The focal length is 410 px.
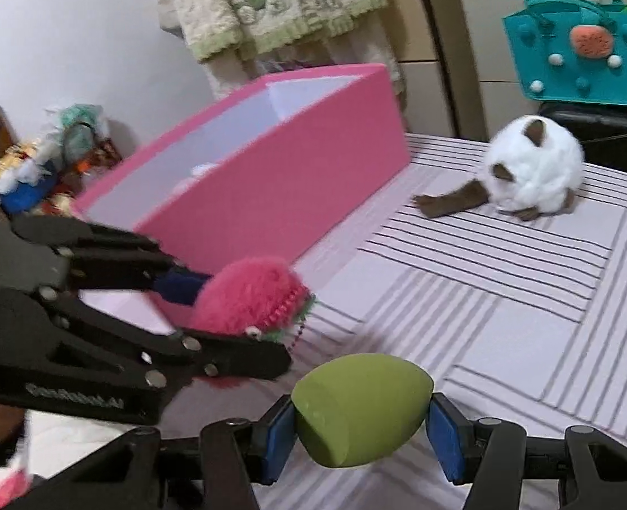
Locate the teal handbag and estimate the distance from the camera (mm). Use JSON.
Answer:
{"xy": [586, 56], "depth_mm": 601}

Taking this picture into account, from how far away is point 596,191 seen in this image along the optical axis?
0.969ft

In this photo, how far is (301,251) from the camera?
1.157 feet

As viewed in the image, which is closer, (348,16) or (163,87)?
(348,16)

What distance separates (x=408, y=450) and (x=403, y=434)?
0.085 meters

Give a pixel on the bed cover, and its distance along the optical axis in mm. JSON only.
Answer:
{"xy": [536, 304], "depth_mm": 234}

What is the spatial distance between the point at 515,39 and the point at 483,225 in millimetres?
633

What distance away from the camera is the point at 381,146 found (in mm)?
386

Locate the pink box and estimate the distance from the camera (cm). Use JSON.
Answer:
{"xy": [276, 185], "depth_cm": 31.9}

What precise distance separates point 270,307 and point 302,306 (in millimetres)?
16

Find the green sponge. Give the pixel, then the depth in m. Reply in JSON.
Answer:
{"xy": [358, 408], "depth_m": 0.117}

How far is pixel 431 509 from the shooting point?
0.533 feet

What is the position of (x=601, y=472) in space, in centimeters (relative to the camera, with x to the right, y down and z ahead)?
(6.0, 4.4, 6.4)

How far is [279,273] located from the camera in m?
0.186

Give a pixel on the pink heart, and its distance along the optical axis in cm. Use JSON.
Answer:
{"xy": [248, 295], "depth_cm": 17.7}

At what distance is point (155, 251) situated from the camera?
0.738ft

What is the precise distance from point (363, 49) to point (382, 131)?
3.170ft

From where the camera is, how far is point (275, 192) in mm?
319

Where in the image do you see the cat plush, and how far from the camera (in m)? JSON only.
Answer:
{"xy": [533, 168], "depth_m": 0.267}

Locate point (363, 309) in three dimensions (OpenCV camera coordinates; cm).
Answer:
(3.4, 3.7, 28.4)

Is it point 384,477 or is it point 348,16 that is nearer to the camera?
point 384,477

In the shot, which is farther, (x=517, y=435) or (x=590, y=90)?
(x=590, y=90)

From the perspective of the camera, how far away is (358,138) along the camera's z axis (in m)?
0.365
